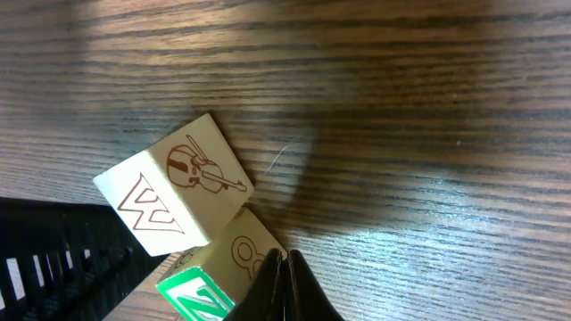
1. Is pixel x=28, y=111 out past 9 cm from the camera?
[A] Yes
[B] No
[A] Yes
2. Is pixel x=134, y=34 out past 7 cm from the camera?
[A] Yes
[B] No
[A] Yes
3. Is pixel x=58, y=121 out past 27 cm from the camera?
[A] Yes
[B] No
[B] No
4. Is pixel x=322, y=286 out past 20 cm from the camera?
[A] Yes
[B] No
[B] No
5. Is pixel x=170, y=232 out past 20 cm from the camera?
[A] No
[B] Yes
[A] No
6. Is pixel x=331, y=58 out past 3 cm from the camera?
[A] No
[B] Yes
[B] Yes
